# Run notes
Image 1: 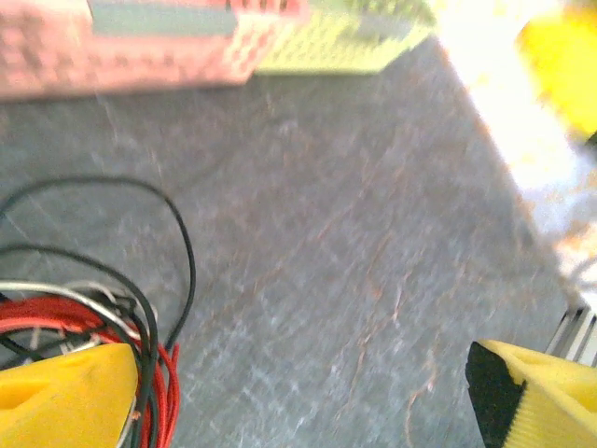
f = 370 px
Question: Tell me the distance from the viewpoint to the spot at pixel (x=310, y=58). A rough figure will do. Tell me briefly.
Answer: Roughly 33 centimetres from the viewpoint.

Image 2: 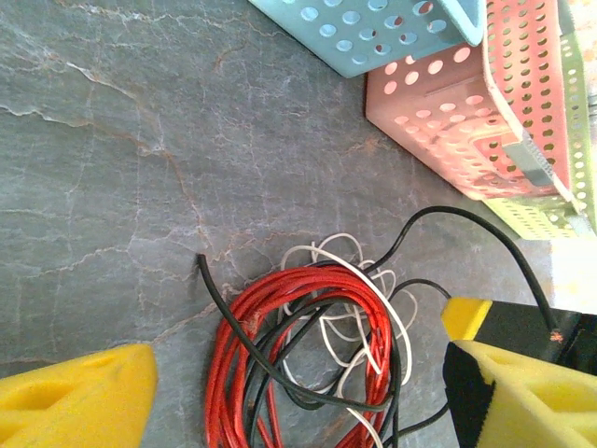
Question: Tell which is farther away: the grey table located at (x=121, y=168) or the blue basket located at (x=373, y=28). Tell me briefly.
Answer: It would be the blue basket.

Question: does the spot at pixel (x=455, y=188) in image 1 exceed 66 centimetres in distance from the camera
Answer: no

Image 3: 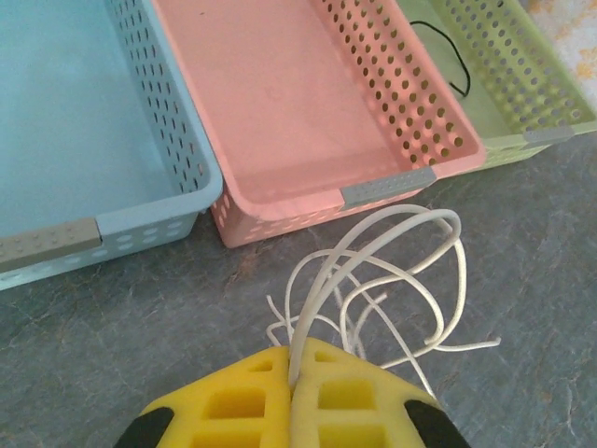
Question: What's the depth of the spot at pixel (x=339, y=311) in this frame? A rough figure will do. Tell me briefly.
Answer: Looks like 28 centimetres.

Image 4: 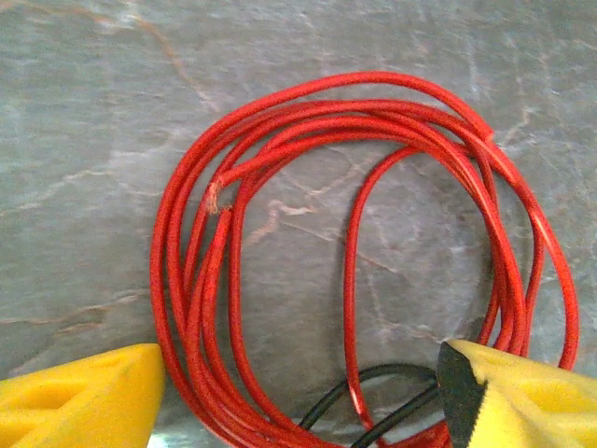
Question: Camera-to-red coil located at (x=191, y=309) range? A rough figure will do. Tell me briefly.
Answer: The red coil located at (x=191, y=309) sits about 9 centimetres away.

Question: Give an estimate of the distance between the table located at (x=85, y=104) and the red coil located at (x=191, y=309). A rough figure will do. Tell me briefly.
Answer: About 6 centimetres apart.

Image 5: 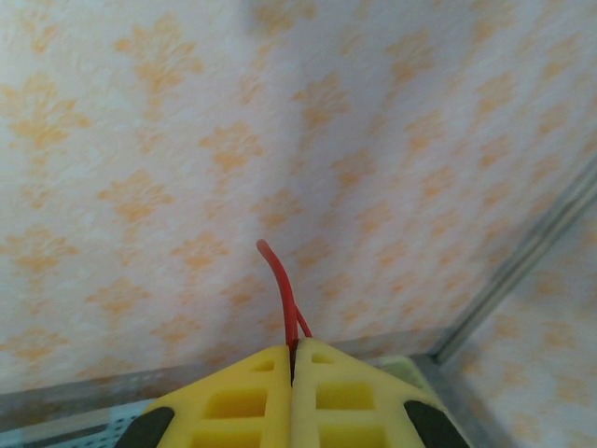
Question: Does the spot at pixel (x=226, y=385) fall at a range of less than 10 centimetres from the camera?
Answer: yes

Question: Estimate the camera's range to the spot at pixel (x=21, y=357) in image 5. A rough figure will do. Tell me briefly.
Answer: 37 centimetres.

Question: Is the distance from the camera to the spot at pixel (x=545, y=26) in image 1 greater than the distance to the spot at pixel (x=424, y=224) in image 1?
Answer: no

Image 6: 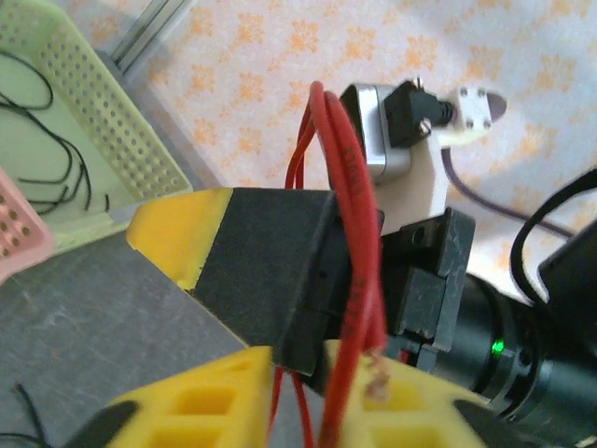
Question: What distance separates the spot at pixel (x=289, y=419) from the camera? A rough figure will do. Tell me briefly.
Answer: It's 48 centimetres away.

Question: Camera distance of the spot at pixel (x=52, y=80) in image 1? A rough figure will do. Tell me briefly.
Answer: About 20 centimetres from the camera.

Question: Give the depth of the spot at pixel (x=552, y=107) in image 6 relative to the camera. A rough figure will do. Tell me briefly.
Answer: I'd estimate 53 centimetres.

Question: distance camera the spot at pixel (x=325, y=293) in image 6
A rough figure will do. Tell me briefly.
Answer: Approximately 12 centimetres.

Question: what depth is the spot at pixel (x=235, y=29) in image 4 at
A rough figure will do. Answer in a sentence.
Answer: The camera is 11 centimetres from the spot at pixel (x=235, y=29) in image 4.

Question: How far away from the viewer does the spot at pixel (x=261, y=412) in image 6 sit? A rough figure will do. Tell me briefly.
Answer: Close to 7 centimetres.

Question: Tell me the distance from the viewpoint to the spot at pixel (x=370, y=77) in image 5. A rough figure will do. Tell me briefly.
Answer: Around 34 centimetres.

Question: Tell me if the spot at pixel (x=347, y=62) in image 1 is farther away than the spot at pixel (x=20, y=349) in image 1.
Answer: yes

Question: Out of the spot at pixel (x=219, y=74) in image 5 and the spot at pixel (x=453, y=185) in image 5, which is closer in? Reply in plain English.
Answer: The spot at pixel (x=219, y=74) in image 5, by the look of it.

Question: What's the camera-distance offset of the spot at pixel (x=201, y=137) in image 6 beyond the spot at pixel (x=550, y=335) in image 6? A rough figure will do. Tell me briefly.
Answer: 56 centimetres.

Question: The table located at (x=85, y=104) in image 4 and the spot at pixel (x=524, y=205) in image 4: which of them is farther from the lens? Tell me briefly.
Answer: The spot at pixel (x=524, y=205) in image 4 is farther.

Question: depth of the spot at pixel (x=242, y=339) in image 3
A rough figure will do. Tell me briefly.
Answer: Estimated at 25 centimetres.

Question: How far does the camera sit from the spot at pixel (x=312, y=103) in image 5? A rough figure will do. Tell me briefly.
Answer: Roughly 33 centimetres.

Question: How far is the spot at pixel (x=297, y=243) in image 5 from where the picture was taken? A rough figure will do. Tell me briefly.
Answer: Close to 44 centimetres.

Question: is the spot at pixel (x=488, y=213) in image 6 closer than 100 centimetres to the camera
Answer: yes

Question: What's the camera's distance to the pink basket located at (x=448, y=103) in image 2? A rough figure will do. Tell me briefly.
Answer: Somewhere near 21 centimetres.

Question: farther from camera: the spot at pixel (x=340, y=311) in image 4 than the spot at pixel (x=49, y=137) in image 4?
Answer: yes

